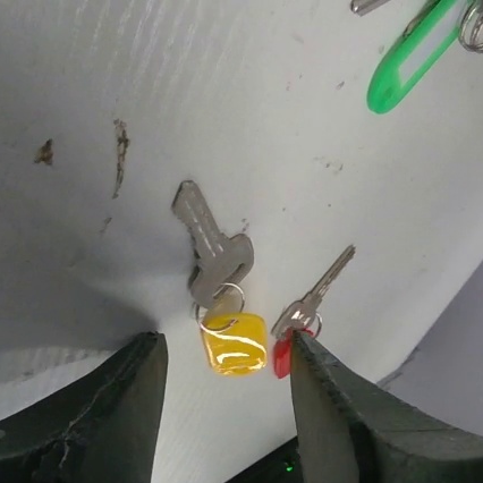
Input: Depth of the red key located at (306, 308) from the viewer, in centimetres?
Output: 22.5 centimetres
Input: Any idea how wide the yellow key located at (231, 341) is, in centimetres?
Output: 2.3 centimetres
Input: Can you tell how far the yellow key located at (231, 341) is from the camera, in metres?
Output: 0.167 metres
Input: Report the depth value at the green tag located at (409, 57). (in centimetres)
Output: 14.6 centimetres
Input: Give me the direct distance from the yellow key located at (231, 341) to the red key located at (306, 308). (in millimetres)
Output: 68 millimetres
